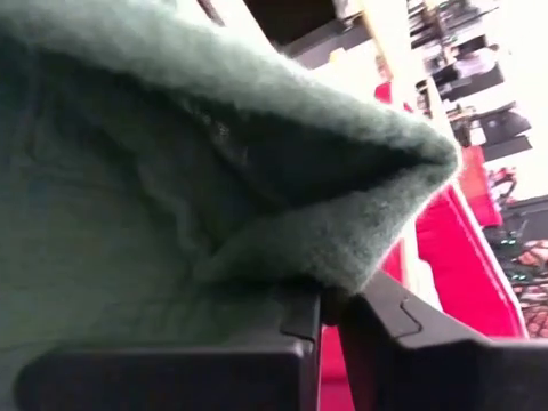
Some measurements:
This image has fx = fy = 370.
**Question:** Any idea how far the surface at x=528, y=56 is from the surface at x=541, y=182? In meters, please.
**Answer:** Around 1.22 m

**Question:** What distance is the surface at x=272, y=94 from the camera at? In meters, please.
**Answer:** Around 0.08 m

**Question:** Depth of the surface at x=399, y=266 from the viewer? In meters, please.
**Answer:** Around 0.18 m

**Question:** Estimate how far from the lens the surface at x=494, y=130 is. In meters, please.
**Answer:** Around 3.55 m

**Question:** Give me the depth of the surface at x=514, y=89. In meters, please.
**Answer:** Around 3.52 m

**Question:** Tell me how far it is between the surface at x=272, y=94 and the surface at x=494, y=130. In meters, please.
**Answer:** Around 4.15 m

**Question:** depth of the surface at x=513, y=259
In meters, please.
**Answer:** Around 3.11 m

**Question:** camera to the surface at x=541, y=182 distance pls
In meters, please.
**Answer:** Around 3.29 m

